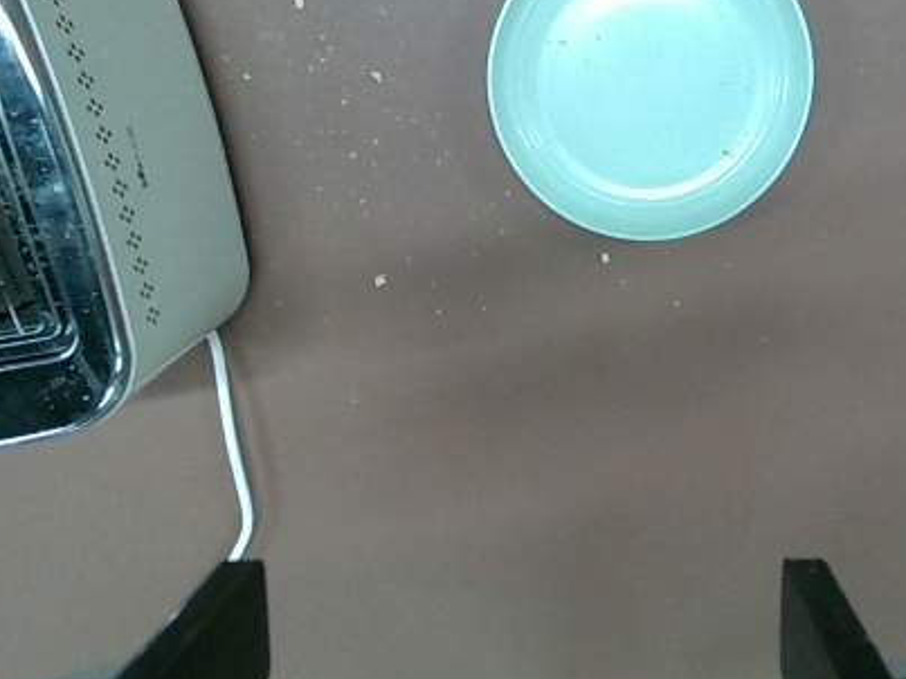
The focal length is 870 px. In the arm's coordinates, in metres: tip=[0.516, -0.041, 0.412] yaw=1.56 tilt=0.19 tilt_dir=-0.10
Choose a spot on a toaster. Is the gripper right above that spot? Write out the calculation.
Toaster: pixel (52, 243)
Spot straight below the gripper: (576, 172)
Gap right in the picture ~ -0.233 m
Gap up in the picture ~ 0.004 m
Picture right, in the arm's axes = (cos(yaw), sin(yaw)) = (cos(1.56), sin(1.56)) = (0.011, 1.000)
Picture up, in the arm's axes = (-sin(yaw), cos(yaw)) = (-1.000, 0.011)
Move = gap right * picture right + gap up * picture up = -0.233 * (0.011, 1.000) + 0.004 * (-1.000, 0.011) = (-0.007, -0.233) m
Goal = tip + move = (0.516, -0.041) + (-0.007, -0.233) = (0.509, -0.274) m
Length of the move = sqrt((-0.007)**2 + (-0.233)**2) = 0.233 m
Lined up (within 0.02 m)? 0.233 >= 0.02, so no
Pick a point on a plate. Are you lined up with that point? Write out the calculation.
Plate: pixel (653, 52)
Spot straight below the gripper: (576, 172)
Gap right in the picture ~ 0.050 m
Gap up in the picture ~ 0.074 m
Picture right, in the arm's axes = (cos(yaw), sin(yaw)) = (cos(1.56), sin(1.56)) = (0.011, 1.000)
Picture up, in the arm's axes = (-sin(yaw), cos(yaw)) = (-1.000, 0.011)
Move = gap right * picture right + gap up * picture up = 0.050 * (0.011, 1.000) + 0.074 * (-1.000, 0.011) = (-0.073, 0.051) m
Goal = tip + move = (0.516, -0.041) + (-0.073, 0.051) = (0.443, 0.010) m
Length of the move = sqrt((-0.073)**2 + 0.051**2) = 0.089 m
Lined up (within 0.02 m)? 0.089 >= 0.02, so no
